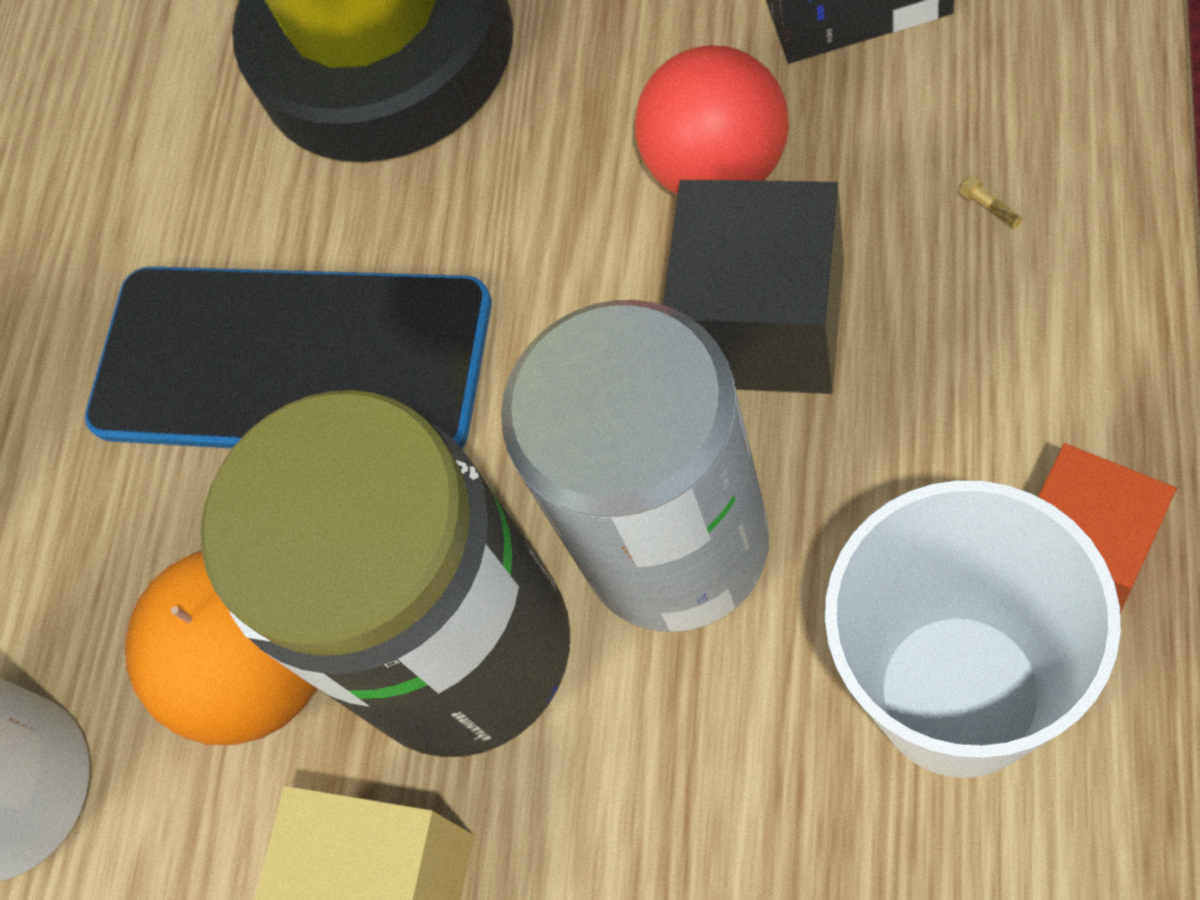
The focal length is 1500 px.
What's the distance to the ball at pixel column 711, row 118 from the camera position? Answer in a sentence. From where the picture was taken, the ball at pixel column 711, row 118 is about 52.7 centimetres away.
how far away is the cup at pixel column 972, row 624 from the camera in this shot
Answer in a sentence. The distance from the camera to the cup at pixel column 972, row 624 is 49.0 centimetres.
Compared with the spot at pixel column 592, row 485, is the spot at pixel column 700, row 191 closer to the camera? no
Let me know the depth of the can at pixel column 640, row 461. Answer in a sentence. The z-distance from the camera to the can at pixel column 640, row 461 is 40.5 centimetres.
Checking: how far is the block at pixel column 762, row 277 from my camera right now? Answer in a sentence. Seen from the camera, the block at pixel column 762, row 277 lies at a depth of 49.7 centimetres.
